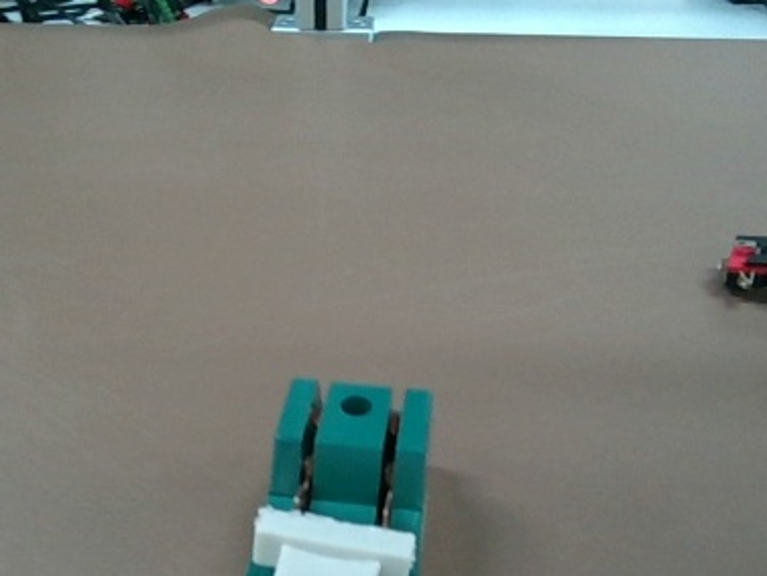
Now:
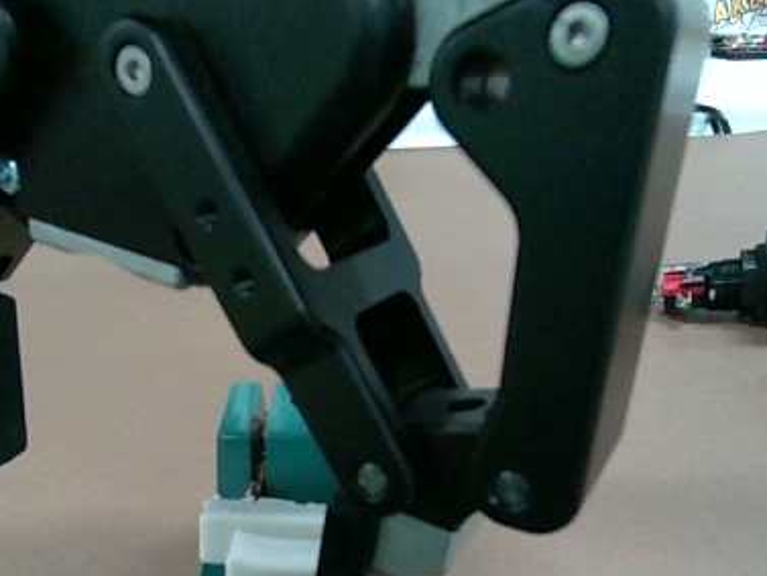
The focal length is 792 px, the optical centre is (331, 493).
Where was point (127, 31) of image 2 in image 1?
moved
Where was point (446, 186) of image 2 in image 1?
[538, 96]
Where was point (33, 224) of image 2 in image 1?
moved
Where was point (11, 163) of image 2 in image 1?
moved
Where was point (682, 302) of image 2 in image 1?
[744, 281]
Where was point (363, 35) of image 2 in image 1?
moved
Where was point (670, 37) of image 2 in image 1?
moved
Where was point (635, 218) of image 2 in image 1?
moved
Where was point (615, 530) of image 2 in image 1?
[619, 529]
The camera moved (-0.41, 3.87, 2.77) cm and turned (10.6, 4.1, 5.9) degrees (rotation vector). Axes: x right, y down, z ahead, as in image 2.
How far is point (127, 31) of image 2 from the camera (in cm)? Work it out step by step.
In image 1: it moved, so can't triangulate
Depth ≈ 9.6 cm
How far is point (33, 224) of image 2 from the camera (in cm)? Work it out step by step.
In image 1: it moved, so can't triangulate
Depth ≈ 12.7 cm
